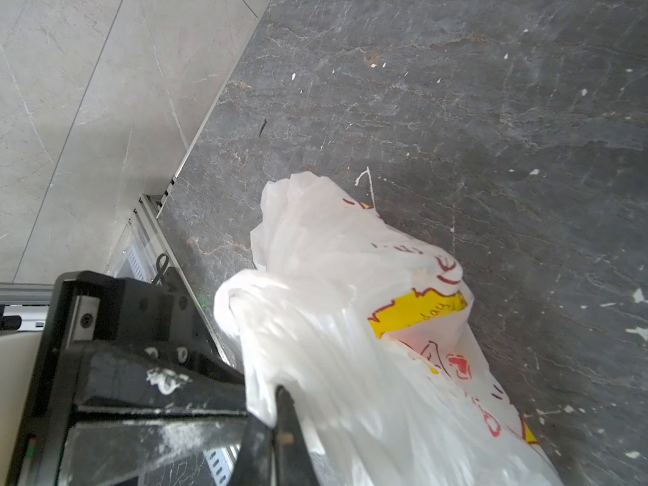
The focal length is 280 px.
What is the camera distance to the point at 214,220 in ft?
1.574

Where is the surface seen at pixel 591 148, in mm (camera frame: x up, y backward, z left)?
(73, -274, -216)

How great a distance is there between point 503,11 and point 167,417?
421 millimetres

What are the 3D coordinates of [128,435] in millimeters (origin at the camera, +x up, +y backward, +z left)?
(-61, -87, 67)

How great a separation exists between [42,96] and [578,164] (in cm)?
68.2

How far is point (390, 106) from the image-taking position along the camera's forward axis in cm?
35.8

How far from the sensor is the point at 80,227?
53.4cm

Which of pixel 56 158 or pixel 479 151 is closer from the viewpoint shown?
pixel 479 151

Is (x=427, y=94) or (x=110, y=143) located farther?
(x=110, y=143)

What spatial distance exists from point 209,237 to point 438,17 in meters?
0.427

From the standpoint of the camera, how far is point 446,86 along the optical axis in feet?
1.088

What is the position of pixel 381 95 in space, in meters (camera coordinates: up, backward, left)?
(0.169, -0.364, -0.067)

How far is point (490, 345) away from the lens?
28.6 centimetres

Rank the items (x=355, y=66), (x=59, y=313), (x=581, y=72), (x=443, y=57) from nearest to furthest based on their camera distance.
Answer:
(x=59, y=313), (x=581, y=72), (x=443, y=57), (x=355, y=66)

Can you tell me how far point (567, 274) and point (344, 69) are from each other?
1.063ft

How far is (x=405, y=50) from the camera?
1.175ft

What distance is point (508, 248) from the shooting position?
11.40 inches

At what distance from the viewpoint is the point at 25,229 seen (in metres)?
0.465

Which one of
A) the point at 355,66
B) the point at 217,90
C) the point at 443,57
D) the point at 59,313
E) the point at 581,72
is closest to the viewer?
the point at 59,313

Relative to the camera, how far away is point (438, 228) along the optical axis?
317 millimetres

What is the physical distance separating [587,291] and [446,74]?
23.0cm

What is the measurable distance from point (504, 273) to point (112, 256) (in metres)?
0.757

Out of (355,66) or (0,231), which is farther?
(0,231)
